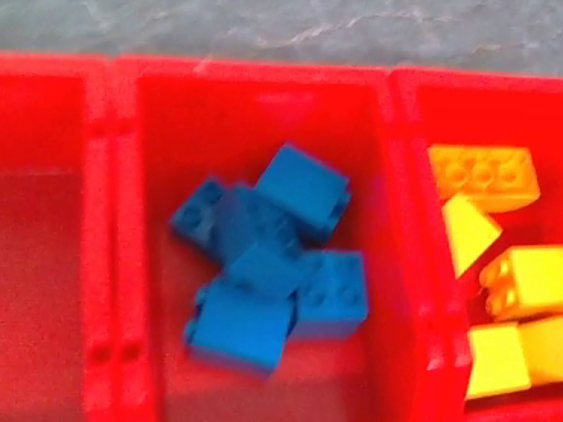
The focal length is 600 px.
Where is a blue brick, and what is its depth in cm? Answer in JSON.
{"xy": [309, 189], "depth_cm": 29.3}
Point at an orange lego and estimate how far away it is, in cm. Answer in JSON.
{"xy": [495, 174], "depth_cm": 33.7}
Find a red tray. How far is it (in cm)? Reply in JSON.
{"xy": [46, 383], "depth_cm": 26.4}
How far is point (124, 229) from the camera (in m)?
0.219
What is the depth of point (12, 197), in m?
0.286
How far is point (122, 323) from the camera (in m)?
0.208
